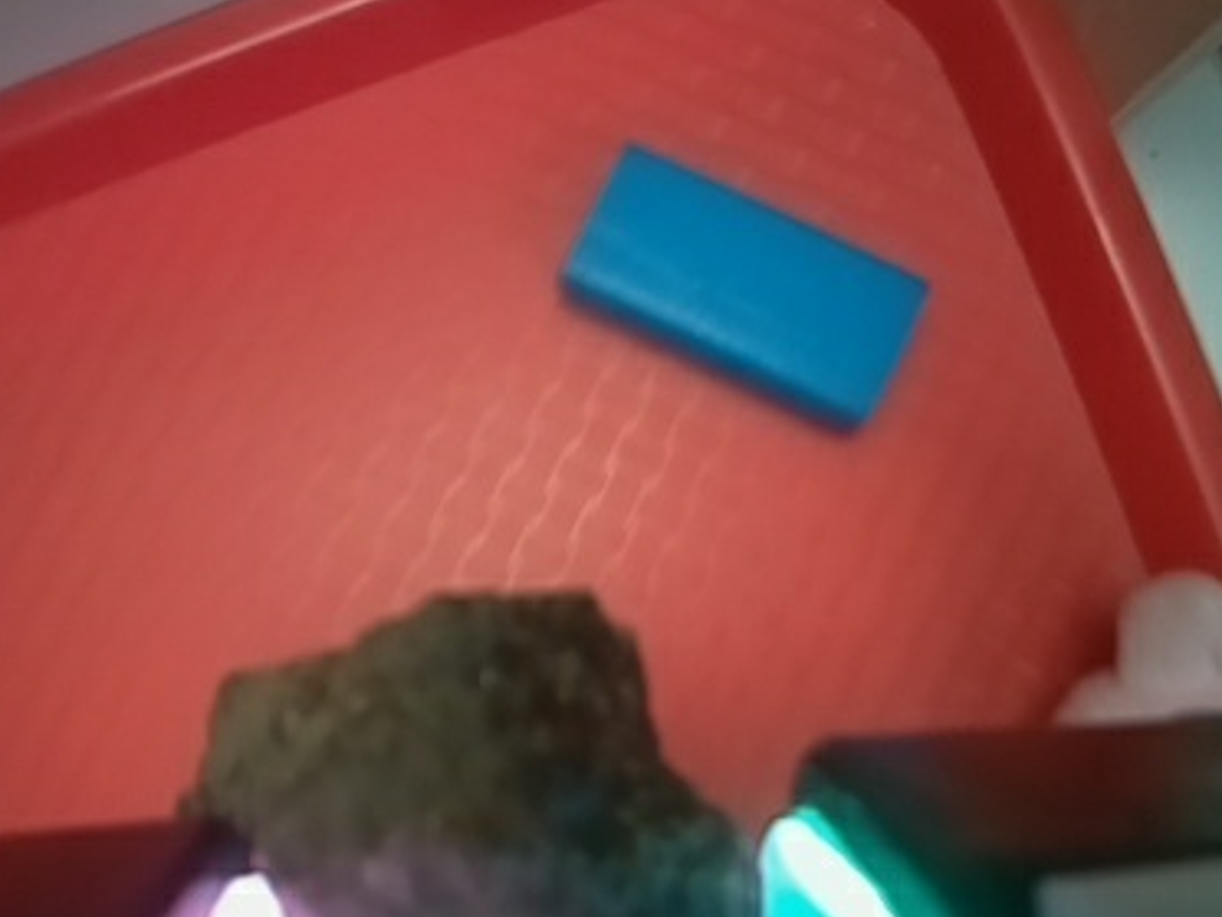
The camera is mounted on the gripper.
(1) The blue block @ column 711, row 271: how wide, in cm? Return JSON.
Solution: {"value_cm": 3.1}
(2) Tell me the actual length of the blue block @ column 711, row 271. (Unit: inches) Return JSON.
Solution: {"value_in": 2.5}
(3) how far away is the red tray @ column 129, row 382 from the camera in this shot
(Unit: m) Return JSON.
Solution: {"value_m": 0.217}
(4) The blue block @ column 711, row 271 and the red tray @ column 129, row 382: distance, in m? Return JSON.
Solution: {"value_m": 0.117}
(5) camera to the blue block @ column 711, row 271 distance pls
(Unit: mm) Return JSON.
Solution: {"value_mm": 201}
